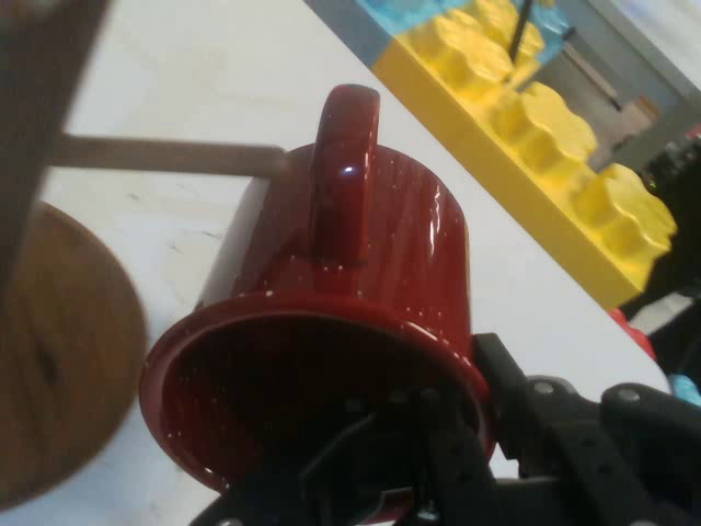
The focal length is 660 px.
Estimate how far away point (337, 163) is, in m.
0.143
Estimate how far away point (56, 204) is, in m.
0.345
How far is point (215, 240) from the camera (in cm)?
38.7
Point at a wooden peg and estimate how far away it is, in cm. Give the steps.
Position in the image: (163, 156)
Opposite edges: (54, 150), (285, 163)
Span in pixels = sqrt((285 - 54)^2 + (163 - 150)^2) = 231 px
True span: about 6.1 cm
Depth = focal length * true span / span in pixels = 660 * 6.1 / 231 = 17.4 cm
